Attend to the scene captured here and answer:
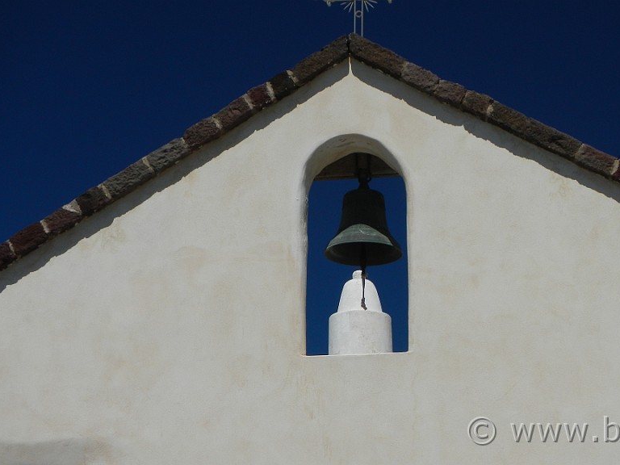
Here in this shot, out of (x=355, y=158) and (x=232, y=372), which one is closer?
(x=232, y=372)

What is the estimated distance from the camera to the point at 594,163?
6530mm

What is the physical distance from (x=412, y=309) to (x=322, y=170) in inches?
85.7

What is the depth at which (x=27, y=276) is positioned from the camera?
7060 mm

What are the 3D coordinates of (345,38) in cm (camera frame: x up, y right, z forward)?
(139, 25, 727)

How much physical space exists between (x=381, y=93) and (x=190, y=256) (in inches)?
69.2

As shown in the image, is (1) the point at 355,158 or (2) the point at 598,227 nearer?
(2) the point at 598,227

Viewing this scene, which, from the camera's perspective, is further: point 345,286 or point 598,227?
point 345,286

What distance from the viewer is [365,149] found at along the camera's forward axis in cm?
724

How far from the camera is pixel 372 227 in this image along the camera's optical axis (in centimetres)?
787

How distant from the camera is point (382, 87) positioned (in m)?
7.17

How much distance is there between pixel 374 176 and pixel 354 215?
1.66ft

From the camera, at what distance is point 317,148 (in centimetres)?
710

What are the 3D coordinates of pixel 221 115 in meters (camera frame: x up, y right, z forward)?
(0.82, -0.62, 7.15)

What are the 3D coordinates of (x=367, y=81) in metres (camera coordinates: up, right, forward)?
(1.07, 0.41, 7.22)

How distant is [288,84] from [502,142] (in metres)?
1.56

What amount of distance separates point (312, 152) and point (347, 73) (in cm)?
65

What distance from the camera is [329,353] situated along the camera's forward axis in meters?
7.70

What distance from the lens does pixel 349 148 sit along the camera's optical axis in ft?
23.9

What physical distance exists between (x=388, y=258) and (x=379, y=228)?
12.3 inches

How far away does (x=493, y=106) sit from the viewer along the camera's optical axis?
680 cm
